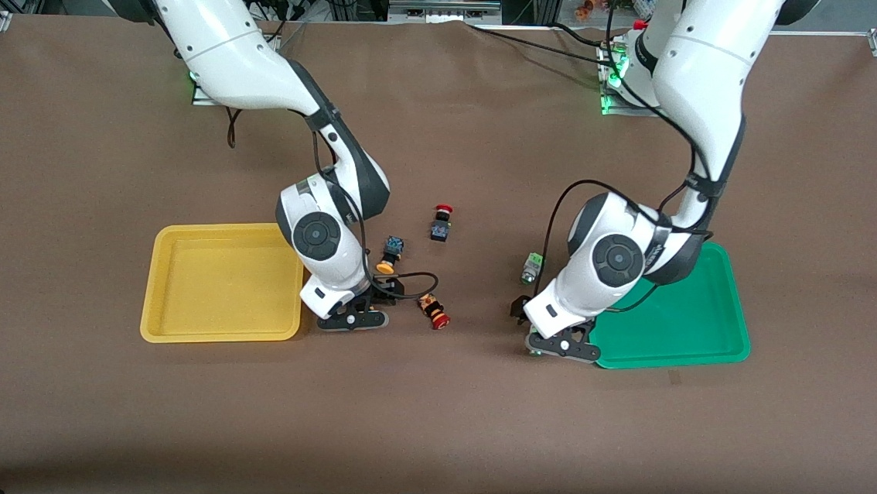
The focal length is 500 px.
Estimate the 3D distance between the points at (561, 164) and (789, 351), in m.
0.631
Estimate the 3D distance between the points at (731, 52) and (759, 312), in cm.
68.0
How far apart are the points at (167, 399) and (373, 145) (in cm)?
71.8
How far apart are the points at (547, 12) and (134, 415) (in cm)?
202.6
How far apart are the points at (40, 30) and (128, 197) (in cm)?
58.8
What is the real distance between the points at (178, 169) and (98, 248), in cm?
25.1
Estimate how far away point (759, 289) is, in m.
1.100
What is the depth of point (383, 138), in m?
1.222
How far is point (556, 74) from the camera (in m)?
1.279
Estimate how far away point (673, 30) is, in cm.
64.7
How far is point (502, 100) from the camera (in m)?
1.252
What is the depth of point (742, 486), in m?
0.974
